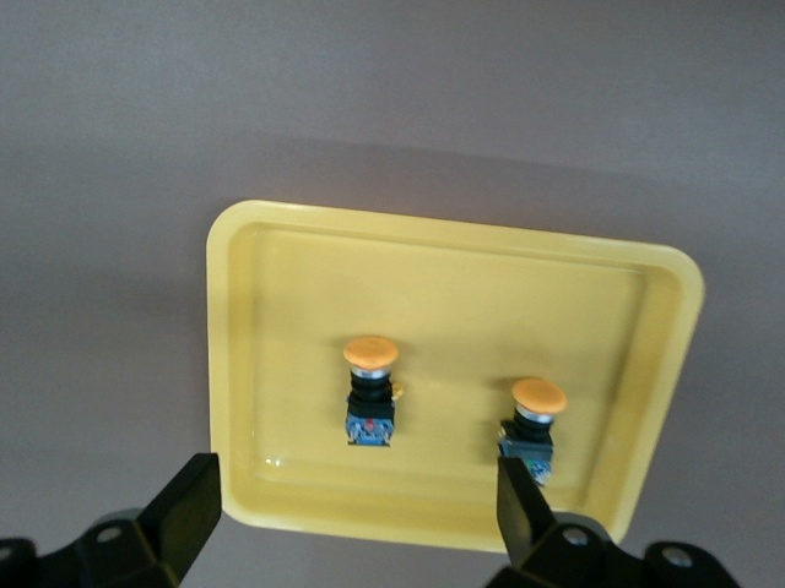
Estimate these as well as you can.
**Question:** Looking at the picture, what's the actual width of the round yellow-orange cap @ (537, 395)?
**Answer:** 3.7cm

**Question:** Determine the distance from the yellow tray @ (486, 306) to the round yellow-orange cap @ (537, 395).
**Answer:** 7.5cm

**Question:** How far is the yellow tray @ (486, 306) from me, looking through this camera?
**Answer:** 35.0cm

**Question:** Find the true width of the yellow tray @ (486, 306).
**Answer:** 33.0cm

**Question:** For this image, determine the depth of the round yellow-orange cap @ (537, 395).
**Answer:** 34.7cm

